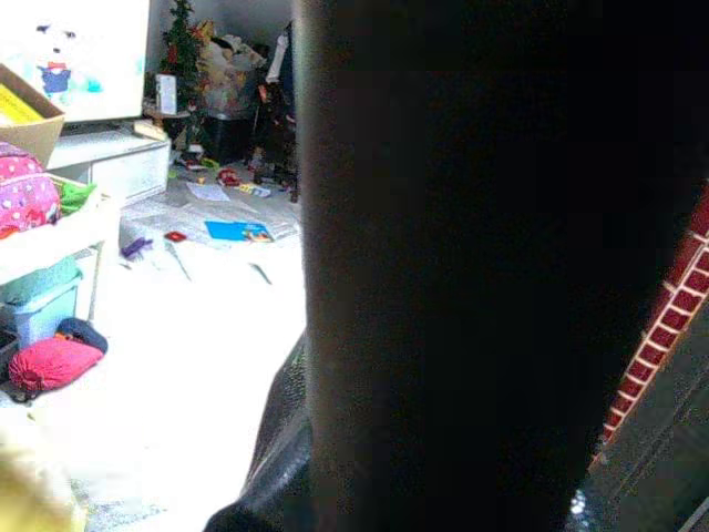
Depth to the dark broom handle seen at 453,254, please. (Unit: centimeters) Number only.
6.5
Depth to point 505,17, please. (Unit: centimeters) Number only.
7.0
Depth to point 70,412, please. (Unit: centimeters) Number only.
102.3
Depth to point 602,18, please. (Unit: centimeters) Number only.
6.9
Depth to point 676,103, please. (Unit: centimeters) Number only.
7.1
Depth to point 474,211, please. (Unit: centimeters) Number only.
6.2
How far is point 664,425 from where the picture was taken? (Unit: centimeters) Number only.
45.6
